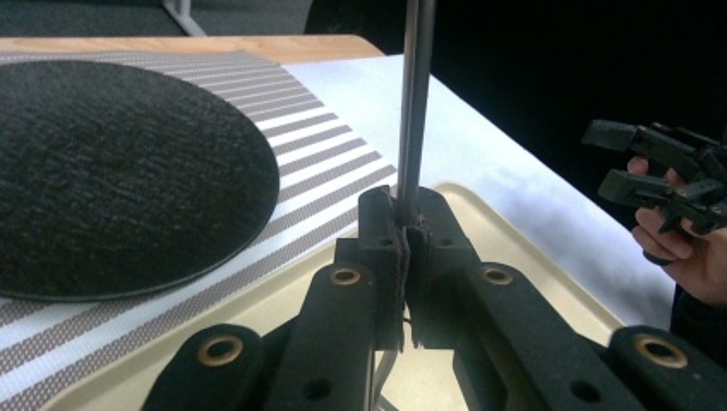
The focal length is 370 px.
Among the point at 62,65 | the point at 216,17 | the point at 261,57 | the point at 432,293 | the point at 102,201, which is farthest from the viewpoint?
the point at 216,17

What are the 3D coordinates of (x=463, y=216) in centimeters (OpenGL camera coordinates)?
(10.2, -1.1, -37.3)

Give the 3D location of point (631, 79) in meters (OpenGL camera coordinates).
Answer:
(0.528, 0.247, -0.721)

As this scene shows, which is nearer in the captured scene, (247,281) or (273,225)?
(247,281)

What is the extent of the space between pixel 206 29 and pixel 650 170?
1774 millimetres

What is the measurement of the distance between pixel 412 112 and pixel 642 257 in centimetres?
51.2

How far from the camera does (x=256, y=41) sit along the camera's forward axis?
0.498 metres

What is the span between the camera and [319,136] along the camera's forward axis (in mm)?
373

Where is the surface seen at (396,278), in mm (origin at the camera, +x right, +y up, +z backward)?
(8, -16, -81)

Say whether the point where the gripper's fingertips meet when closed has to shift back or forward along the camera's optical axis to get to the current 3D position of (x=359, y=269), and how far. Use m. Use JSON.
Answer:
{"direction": "back", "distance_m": 0.038}

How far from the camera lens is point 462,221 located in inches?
14.42

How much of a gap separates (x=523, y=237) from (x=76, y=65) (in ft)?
1.335

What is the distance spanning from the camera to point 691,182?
0.996 ft

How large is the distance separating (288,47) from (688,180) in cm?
47.8

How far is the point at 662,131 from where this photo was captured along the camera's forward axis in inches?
13.46

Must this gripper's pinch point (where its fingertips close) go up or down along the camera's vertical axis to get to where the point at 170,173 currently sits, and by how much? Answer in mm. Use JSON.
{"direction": "up", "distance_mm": 29}

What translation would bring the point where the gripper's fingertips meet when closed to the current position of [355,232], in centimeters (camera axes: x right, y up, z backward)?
(-1.6, -1.4, -17.5)

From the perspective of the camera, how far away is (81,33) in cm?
130.3

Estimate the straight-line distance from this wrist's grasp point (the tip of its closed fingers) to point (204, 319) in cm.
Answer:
13.9

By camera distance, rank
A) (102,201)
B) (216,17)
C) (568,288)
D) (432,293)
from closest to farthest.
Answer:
(432,293) → (102,201) → (568,288) → (216,17)

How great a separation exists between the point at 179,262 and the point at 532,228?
0.356 metres

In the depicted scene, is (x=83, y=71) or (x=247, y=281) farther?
(x=83, y=71)

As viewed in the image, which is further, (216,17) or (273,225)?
(216,17)

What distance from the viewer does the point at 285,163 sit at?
12.80 inches

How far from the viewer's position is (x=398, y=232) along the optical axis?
9.1 centimetres

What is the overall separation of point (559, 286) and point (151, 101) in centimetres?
39.1

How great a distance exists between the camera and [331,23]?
144.6cm
